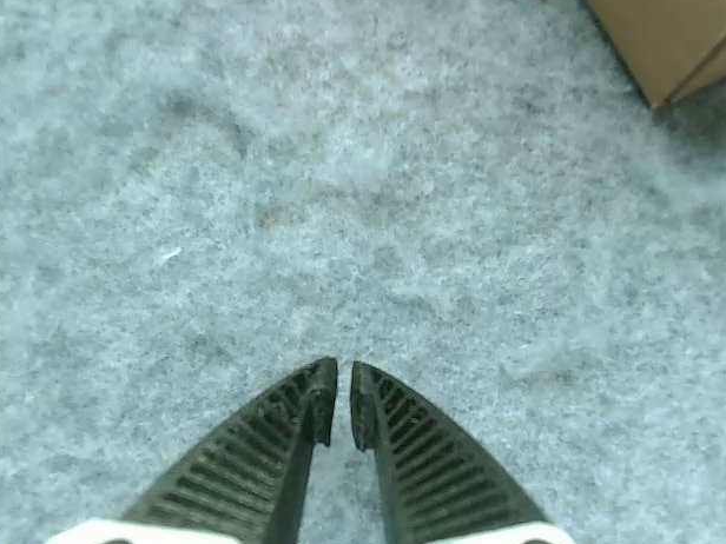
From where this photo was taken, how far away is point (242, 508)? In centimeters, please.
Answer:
8.2 cm
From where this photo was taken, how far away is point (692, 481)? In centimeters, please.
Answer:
12.5 cm
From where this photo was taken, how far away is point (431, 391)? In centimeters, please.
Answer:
13.4 cm
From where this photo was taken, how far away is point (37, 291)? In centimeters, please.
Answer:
14.7 cm
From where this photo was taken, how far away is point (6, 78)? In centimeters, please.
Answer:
15.9 cm
